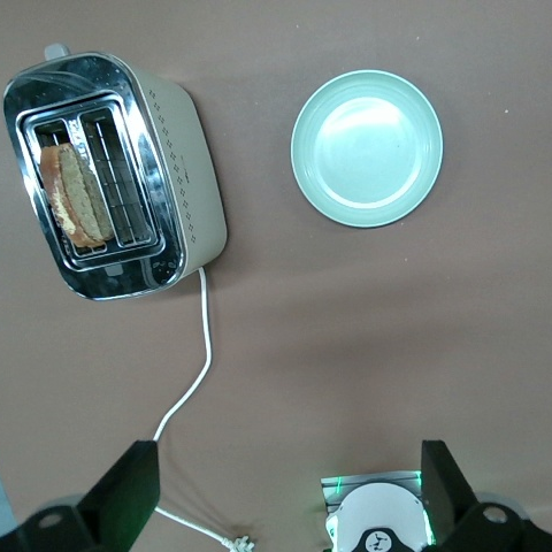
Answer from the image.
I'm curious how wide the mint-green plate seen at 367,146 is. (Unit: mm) It's about 200 millimetres across.
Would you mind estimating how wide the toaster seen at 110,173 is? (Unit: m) 0.217 metres
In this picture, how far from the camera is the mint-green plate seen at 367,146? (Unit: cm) 59.6 centimetres from the camera.
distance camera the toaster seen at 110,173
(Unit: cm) I'd estimate 47.0 centimetres.
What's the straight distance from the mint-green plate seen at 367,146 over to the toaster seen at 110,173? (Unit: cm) It comes to 31.9 centimetres.
